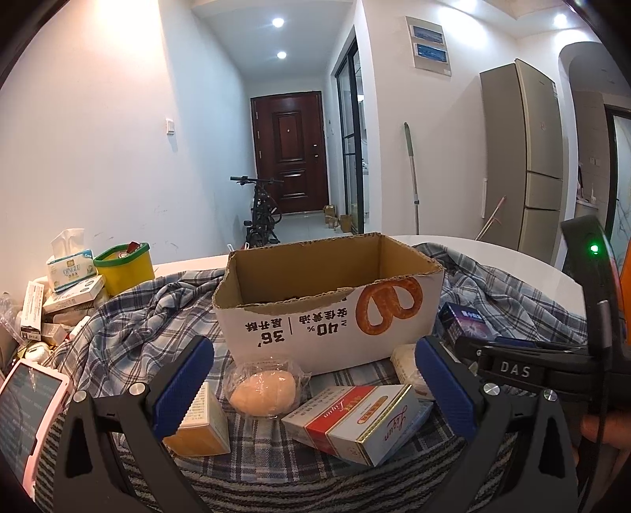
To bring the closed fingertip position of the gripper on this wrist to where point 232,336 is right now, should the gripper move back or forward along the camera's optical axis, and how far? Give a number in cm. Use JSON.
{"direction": "forward", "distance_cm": 5.9}

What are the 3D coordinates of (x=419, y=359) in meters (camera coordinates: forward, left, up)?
(0.104, -0.050, -0.045)

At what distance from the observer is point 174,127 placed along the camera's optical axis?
108.7 cm

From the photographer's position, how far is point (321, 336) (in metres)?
0.208

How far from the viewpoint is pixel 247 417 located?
0.601 feet

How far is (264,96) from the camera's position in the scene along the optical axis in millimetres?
3339

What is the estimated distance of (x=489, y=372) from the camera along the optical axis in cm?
10.8

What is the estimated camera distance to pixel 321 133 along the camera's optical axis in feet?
12.180

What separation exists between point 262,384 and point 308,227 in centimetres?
337.6

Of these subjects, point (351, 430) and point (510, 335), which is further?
point (510, 335)

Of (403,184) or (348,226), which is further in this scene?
(348,226)

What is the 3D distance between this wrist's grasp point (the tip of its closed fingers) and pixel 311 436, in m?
0.080

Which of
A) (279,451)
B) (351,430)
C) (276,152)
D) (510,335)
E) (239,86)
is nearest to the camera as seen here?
(351,430)

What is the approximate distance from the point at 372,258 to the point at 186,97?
1.705m

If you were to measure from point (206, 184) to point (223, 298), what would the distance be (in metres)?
1.776

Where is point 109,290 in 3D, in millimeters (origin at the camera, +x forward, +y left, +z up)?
(380, 443, -51)

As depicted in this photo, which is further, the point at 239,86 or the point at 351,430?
the point at 239,86

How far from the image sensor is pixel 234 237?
2366 mm

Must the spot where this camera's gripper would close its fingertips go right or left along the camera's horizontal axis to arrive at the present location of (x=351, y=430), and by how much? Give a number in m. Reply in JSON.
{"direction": "right", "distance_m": 0.020}

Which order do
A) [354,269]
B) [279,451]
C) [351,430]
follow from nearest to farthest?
[351,430]
[279,451]
[354,269]

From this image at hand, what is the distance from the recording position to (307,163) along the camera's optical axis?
3.922m

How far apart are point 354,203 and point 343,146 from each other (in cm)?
83.9

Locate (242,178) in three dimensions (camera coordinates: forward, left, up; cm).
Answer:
(196.5, 63.9, 76.6)

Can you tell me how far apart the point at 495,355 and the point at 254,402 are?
0.571 ft

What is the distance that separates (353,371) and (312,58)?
3681mm

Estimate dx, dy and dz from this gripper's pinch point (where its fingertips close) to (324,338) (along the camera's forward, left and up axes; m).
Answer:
(0.079, -0.009, -0.030)

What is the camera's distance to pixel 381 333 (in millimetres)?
221
